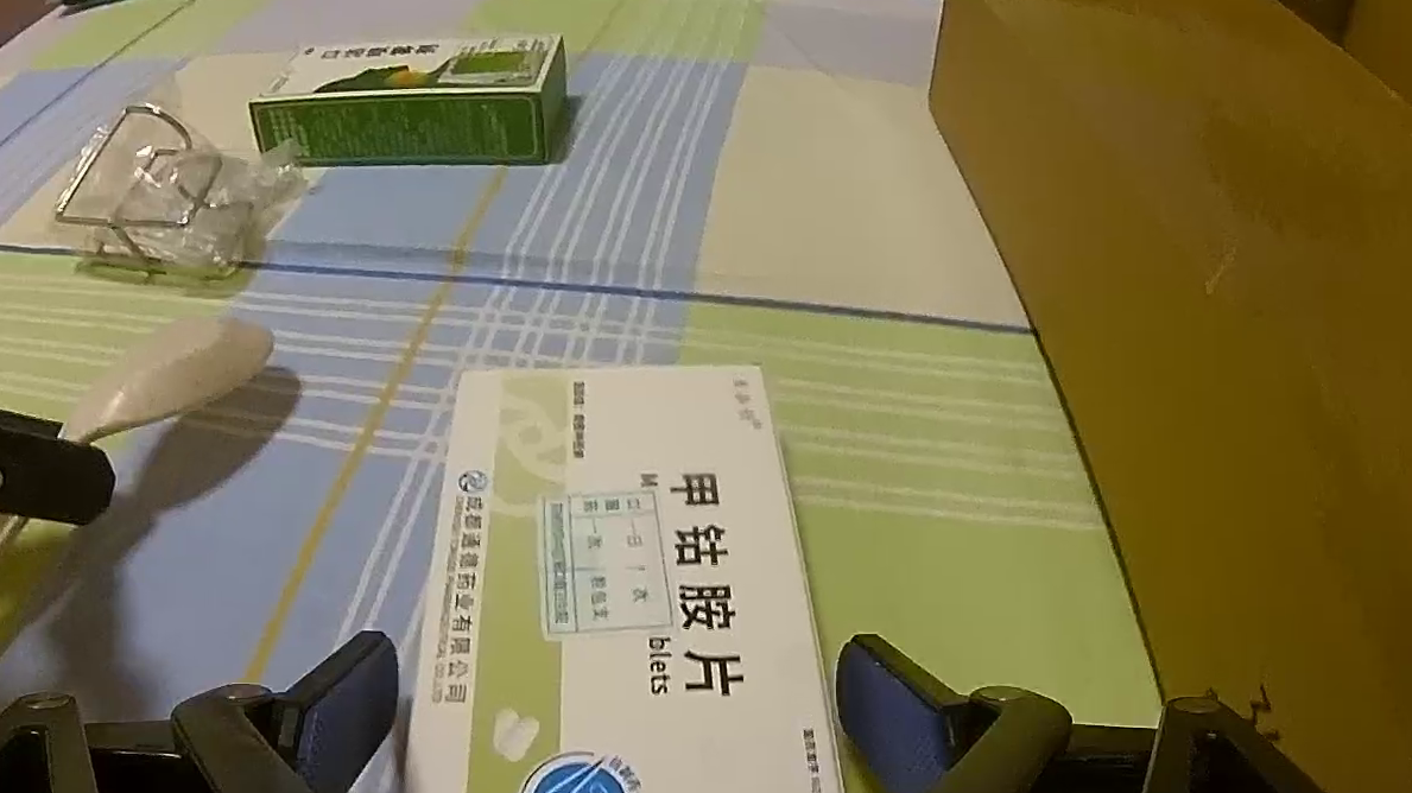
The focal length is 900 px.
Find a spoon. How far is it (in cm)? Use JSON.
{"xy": [194, 361], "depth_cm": 20.4}
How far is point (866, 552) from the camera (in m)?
0.198
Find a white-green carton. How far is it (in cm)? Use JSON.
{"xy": [622, 715], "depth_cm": 12.8}
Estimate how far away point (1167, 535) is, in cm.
16.8
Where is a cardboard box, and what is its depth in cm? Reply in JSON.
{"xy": [1270, 184], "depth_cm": 12.4}
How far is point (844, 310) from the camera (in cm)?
25.8
